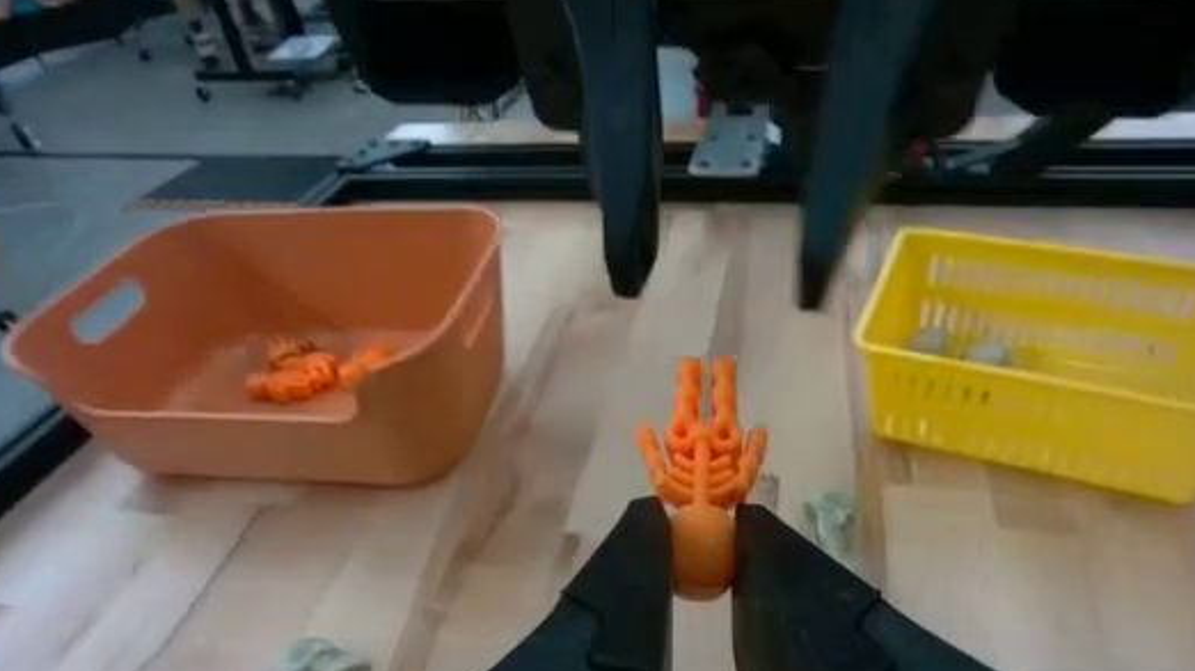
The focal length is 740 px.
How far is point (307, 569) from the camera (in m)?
0.310
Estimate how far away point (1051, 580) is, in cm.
27.5
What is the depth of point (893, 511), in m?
0.307
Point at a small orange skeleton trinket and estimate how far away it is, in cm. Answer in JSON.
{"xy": [706, 461], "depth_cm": 10.4}
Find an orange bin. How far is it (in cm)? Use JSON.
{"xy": [365, 275], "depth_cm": 41.3}
